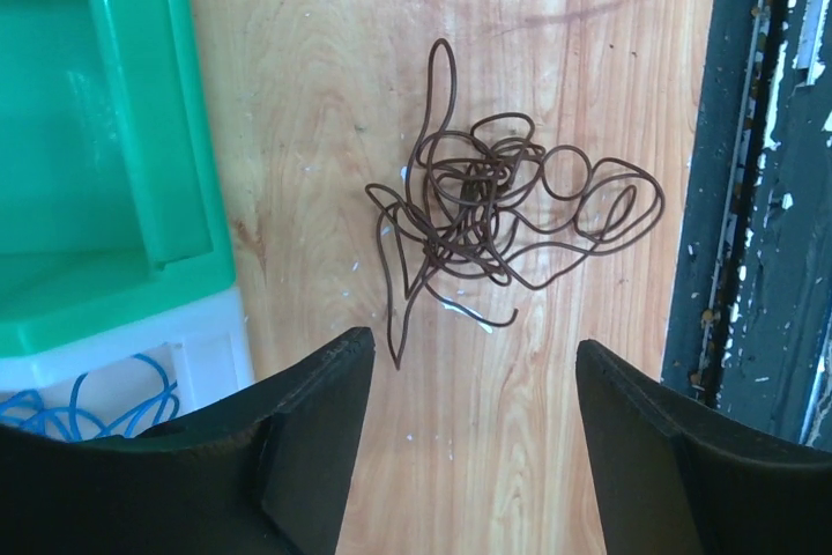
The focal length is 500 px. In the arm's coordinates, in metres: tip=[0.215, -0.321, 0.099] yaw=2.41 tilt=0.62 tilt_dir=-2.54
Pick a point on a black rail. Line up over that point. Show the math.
Black rail: pixel (809, 230)
Where the gripper would land: (444, 271)
Offset right in the picture: about 0.197 m
Offset up in the picture: about 0.017 m
Picture right, in the arm's axes = (cos(yaw), sin(yaw)) = (cos(2.41), sin(2.41)) = (-0.744, 0.668)
Picture up, in the arm's axes = (-sin(yaw), cos(yaw)) = (-0.668, -0.744)
Move = offset right * picture right + offset up * picture up = 0.197 * (-0.744, 0.668) + 0.017 * (-0.668, -0.744) = (-0.158, 0.119) m
New position = tip + move = (0.215, -0.321) + (-0.158, 0.119) = (0.057, -0.202) m
Length of the move = sqrt((-0.158)^2 + 0.119^2) = 0.198 m
Lined up to begin with (within 0.02 m)? 0.198 >= 0.02, so no
